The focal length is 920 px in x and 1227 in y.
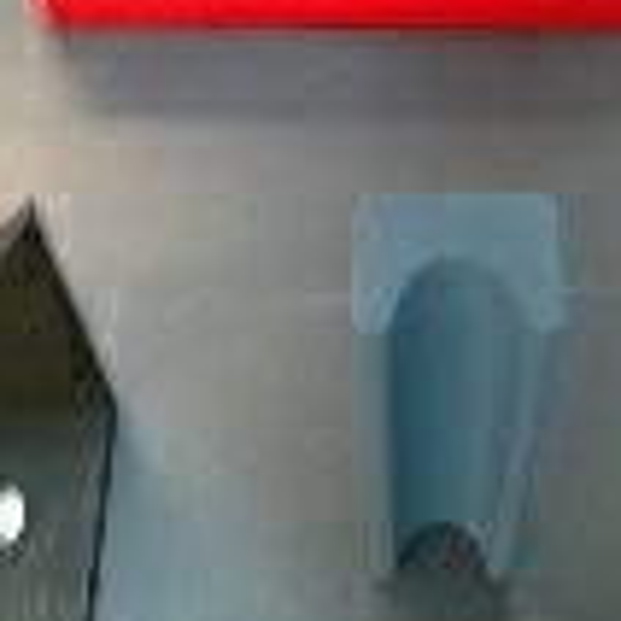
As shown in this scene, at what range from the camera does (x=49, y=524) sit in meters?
0.258

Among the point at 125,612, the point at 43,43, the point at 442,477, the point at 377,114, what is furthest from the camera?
the point at 43,43

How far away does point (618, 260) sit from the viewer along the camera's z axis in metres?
0.280

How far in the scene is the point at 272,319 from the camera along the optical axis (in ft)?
0.933

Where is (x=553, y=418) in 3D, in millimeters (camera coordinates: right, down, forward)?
(71, 24, 262)

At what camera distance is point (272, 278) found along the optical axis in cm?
29.0

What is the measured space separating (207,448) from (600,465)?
11.2cm

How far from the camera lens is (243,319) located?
28.5 cm

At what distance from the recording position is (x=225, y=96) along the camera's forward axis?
12.65 inches

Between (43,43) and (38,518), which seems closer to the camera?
(38,518)

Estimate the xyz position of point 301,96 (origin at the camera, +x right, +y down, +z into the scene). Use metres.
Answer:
(-0.003, -0.056, 0.318)

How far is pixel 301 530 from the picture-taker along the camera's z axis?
0.257 metres

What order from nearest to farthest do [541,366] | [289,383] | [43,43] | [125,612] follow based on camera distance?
[541,366] → [125,612] → [289,383] → [43,43]

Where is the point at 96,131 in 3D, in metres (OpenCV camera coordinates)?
(-0.072, -0.046, 0.320)

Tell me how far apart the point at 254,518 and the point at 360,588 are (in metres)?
0.033

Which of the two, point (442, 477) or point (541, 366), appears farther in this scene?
point (442, 477)

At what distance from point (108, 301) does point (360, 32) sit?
11.4cm

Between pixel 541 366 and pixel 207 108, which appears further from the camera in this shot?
pixel 207 108

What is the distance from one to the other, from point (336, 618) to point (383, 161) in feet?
0.378

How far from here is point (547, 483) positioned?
25.4cm

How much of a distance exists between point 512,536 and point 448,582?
2.8 cm

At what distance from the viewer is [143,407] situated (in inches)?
10.90

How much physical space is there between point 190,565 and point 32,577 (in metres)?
0.040
